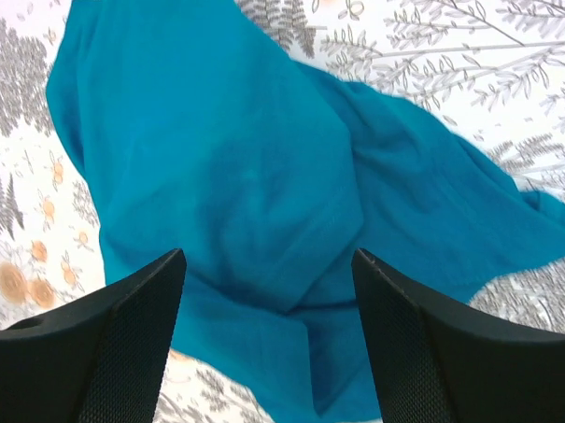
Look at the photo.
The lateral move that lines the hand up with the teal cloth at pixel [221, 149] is 0.8 in to the left.
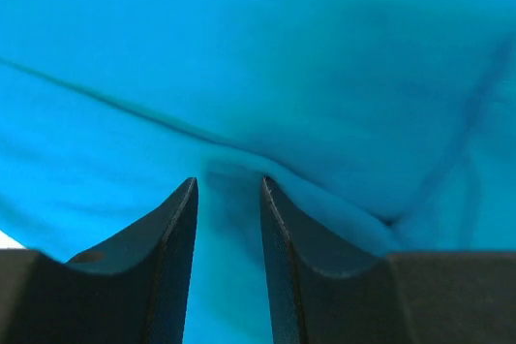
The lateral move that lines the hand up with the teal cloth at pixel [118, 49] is 2.0 in to the left.
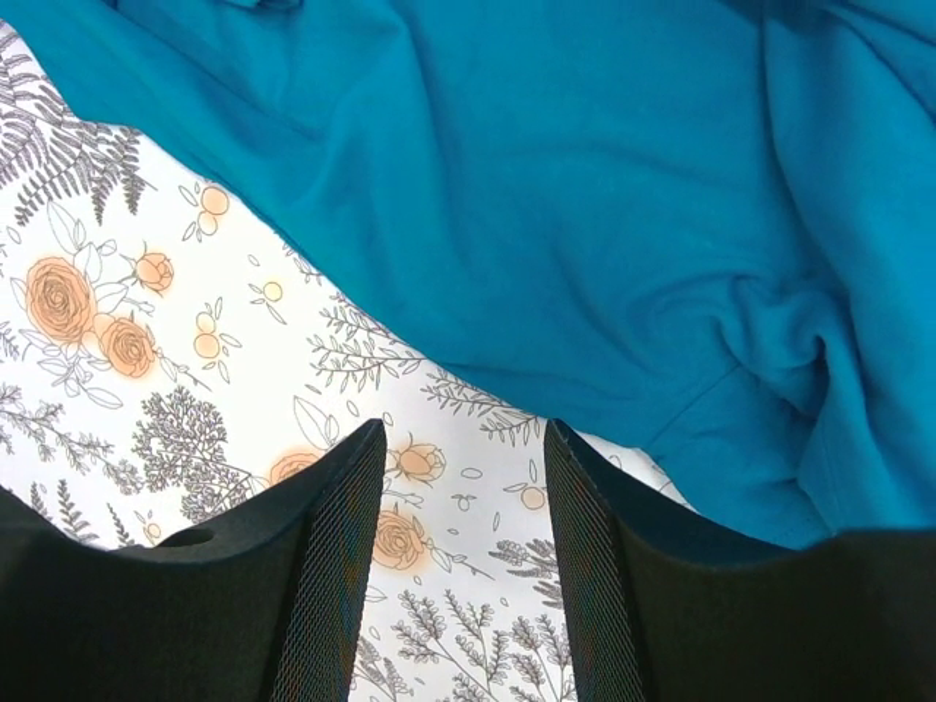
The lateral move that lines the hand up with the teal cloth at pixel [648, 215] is 2.3 in to the right.
